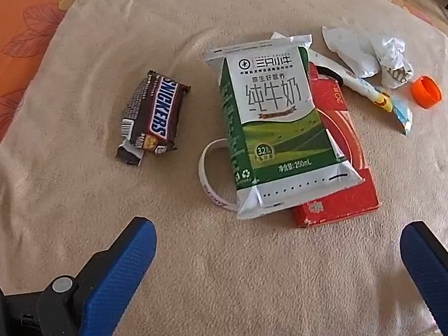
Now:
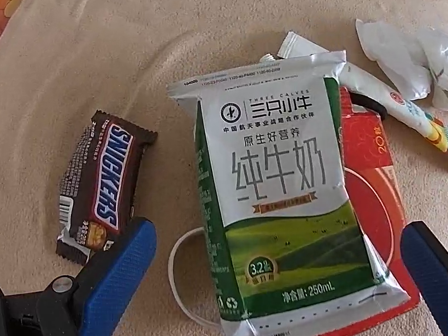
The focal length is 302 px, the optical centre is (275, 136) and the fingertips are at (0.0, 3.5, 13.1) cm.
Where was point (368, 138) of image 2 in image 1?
[329, 93]
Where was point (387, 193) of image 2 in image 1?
[345, 127]
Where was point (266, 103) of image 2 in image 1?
[264, 59]
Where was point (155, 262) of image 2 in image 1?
[190, 163]
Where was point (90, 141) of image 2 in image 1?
[147, 85]
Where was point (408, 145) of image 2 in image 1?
[362, 108]
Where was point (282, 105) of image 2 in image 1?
[274, 61]
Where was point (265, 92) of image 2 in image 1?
[264, 53]
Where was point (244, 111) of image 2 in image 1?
[252, 63]
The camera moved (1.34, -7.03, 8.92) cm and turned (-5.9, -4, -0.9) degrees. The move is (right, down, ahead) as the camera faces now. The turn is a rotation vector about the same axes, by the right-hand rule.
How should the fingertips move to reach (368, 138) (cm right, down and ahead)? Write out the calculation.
Match in image 1: (329, 93)
Lens distortion: small
Without the rotation = (329, 93) rotated by (5.9, 4, 0.9) degrees = (353, 61)
Shift in y = 61 - 138 = -77 px
Pixels from centre = 61 - 136 = -75 px
Depth = (focal length · move down - pixels from centre · move ahead) / shift = (302 · (-7.03) - (-75) · 8.92) / (-77) = (-2123.06 - (-669)) / (-77) = -1454.06 / (-77) = 18.9 cm
Right of the camera ≈ 6.0 cm
Down from the camera ≈ 0.1 cm
Offset = (right, down, depth) - fingertips = (6.0, 0.1, 18.9) - (0.0, 3.5, 13.1) = (6.0, -3.4, 5.8) cm
Between the fingers? no
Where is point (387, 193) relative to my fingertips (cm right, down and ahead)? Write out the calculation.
Match in image 1: (345, 127)
Lens distortion: small
Without the rotation = (345, 127) rotated by (5.9, 4, 0.9) degrees = (369, 96)
Shift in y = 96 - 193 = -97 px
Pixels from centre = 96 - 136 = -40 px
Depth = (focal length · move down - pixels from centre · move ahead) / shift = (302 · (-7.03) - (-40) · 8.92) / (-97) = (-2123.06 - (-356.8)) / (-97) = -1766.26 / (-97) = 18.2 cm
Right of the camera ≈ 7.1 cm
Down from the camera ≈ 3.6 cm
Offset = (right, down, depth) - fingertips = (7.1, 3.6, 18.2) - (0.0, 3.5, 13.1) = (7.1, 0.1, 5.1) cm
Between the fingers? no
